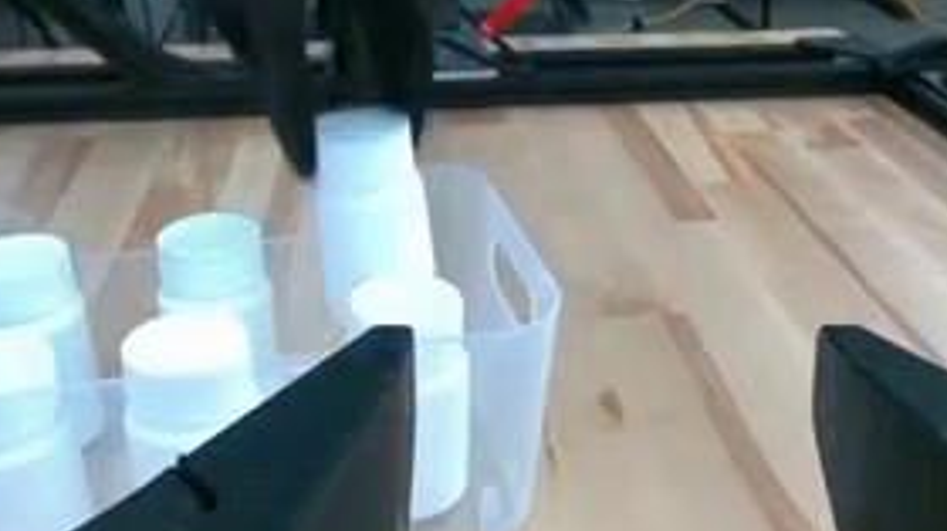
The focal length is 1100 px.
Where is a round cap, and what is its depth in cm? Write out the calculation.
Pixel: (11, 272)
Endpoints: (7, 240), (24, 322)
Span in the image = sqrt((24 - 7)^2 + (322 - 240)^2) = 84 px
Actual span ≈ 2.3 cm
Distance = focal length * actual span / span in the image = 1100 * 2.3 / 84 = 30.1 cm
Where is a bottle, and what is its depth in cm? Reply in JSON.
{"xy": [5, 454], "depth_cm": 28.3}
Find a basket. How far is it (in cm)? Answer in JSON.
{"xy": [485, 251], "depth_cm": 41.5}
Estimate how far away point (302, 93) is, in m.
0.349
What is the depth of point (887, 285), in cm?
52.6
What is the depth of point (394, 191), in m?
0.358
